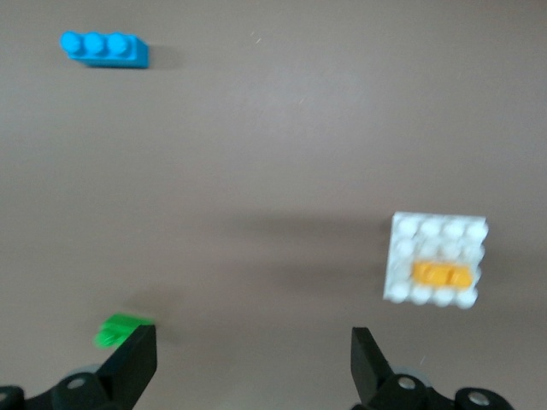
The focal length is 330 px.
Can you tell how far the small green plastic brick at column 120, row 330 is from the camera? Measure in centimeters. 50.4
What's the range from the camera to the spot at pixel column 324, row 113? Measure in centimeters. 46.1
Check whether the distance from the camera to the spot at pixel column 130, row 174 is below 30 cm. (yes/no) no
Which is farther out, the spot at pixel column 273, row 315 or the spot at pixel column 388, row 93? spot at pixel column 273, row 315
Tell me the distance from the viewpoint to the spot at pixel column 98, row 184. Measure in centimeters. 50.8
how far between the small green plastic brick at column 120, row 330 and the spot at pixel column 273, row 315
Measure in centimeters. 23.4
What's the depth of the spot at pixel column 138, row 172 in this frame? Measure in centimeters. 49.8
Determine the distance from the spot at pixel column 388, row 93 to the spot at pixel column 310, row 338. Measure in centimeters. 38.5
